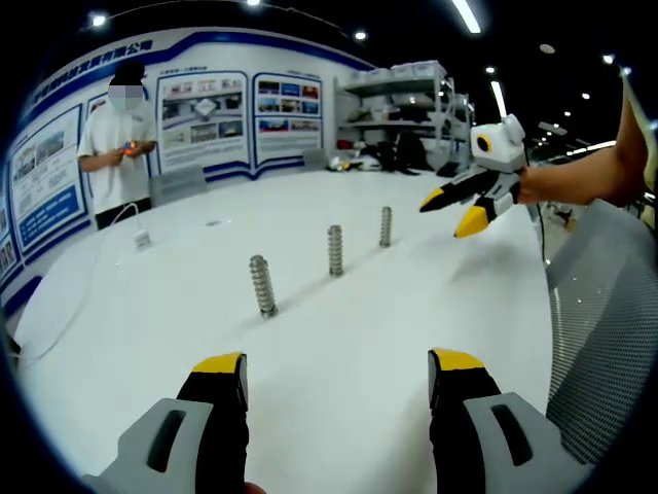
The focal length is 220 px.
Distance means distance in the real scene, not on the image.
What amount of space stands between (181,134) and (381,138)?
2.549 metres

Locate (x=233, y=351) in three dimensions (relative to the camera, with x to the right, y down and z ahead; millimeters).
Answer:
(-81, 81, 152)

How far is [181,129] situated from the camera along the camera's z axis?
1421mm

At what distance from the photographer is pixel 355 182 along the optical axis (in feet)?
2.848

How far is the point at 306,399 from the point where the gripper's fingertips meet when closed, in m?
0.044

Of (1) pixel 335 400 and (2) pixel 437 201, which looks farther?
(2) pixel 437 201

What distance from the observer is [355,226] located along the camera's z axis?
0.395 m

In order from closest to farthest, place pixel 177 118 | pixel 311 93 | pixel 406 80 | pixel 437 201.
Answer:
pixel 437 201 < pixel 177 118 < pixel 406 80 < pixel 311 93

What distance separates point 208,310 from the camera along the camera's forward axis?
194 mm

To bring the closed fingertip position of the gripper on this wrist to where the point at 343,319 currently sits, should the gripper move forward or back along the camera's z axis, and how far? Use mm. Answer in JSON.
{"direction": "forward", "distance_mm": 74}

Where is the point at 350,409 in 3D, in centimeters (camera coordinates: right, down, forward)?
(1.1, 9.9, 11.3)

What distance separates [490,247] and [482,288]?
0.151m

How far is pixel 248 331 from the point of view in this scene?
0.568ft

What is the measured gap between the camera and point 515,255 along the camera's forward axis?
286mm

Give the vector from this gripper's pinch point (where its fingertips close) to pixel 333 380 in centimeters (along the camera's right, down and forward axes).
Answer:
(-0.3, 3.0, 1.8)

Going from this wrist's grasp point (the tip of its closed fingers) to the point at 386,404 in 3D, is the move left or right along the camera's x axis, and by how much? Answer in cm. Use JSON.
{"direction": "right", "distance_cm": 3.1}

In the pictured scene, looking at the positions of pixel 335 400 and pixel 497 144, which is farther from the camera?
pixel 497 144

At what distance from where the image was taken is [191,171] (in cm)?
120.0

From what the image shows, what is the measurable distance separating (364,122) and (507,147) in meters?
2.698

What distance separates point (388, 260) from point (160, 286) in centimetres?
31.2

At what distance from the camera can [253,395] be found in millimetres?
118

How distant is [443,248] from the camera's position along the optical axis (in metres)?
0.313

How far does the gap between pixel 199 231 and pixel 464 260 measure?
1.623 feet

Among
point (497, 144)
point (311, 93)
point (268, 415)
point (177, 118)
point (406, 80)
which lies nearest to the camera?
point (268, 415)

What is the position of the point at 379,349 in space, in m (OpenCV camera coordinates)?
(0.037, 0.076, 0.157)

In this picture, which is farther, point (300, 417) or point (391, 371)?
point (391, 371)

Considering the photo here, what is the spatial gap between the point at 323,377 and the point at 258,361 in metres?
0.051
